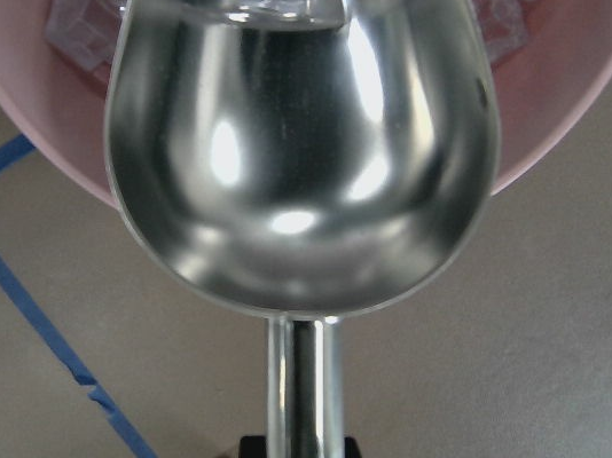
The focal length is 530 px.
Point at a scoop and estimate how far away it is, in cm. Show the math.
Position in the image: (301, 128)
Endpoints: (111, 183), (491, 183)
Apparent size = 491 − 111 = 380 px
Actual size ≈ 9.8 cm
Depth = focal length × actual size / apparent size = 530 × 9.8 / 380 = 13.7 cm
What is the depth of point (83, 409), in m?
0.30
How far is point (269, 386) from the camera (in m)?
0.12
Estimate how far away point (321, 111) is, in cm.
13.5
